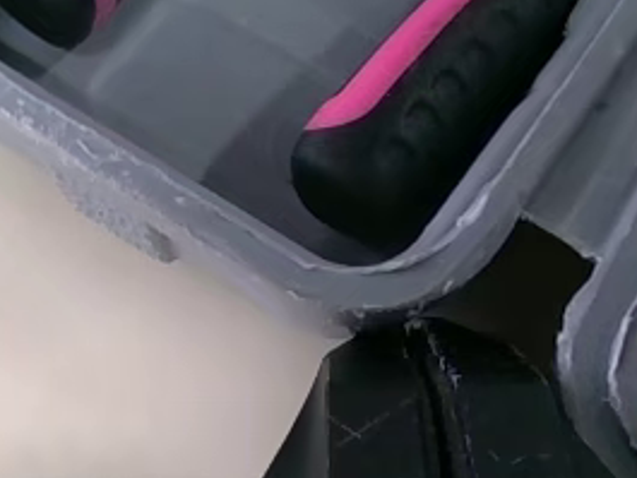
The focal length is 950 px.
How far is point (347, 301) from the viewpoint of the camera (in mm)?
76

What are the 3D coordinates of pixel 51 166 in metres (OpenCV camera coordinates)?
(-0.025, -0.007, 0.089)

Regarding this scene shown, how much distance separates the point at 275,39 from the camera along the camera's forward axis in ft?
0.35

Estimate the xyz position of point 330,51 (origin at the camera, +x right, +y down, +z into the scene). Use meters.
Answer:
(0.001, -0.021, 0.107)

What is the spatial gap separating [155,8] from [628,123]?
2.20 inches

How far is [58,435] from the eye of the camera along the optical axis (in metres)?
0.10

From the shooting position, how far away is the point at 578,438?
0.240ft

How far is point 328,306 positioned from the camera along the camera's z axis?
7.6cm

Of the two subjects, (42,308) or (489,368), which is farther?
(42,308)

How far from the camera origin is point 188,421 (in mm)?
102

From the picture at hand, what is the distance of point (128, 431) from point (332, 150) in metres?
0.04

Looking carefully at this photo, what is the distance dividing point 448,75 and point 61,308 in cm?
5.1

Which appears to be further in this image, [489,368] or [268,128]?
[268,128]

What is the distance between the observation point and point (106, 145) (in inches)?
3.23

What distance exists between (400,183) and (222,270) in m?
0.02

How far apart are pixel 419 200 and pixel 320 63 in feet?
0.09

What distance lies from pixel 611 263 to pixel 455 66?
0.080 ft

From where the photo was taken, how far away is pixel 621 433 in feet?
0.24

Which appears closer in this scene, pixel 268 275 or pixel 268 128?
pixel 268 275

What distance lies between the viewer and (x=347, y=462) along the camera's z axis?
6.9 cm

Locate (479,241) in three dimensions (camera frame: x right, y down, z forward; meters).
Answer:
(0.013, 0.000, 0.078)
